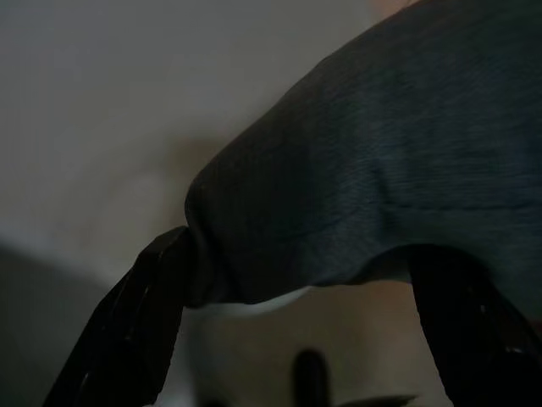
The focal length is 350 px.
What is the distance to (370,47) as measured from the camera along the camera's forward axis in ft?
0.272

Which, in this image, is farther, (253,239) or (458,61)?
(253,239)

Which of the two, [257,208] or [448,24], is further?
[257,208]

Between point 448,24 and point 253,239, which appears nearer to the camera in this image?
point 448,24

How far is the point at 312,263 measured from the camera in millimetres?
92

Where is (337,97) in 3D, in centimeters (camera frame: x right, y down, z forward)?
(1.5, -2.5, 8.2)

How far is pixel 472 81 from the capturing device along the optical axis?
0.069 metres

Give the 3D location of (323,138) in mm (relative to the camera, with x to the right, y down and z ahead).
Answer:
(12, -15, 82)

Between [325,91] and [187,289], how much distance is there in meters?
0.072

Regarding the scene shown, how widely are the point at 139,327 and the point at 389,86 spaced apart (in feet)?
0.243

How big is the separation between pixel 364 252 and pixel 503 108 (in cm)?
4.3

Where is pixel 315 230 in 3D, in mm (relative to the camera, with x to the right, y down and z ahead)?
(11, 7, 87)

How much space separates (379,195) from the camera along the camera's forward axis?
79mm

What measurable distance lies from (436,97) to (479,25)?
0.050ft

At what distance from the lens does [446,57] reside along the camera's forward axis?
71 millimetres

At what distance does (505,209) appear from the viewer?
0.071 metres

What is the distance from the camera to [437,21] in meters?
0.074

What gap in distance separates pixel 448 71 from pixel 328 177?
3.3 cm

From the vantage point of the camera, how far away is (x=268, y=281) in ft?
0.338

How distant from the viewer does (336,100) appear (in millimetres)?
82
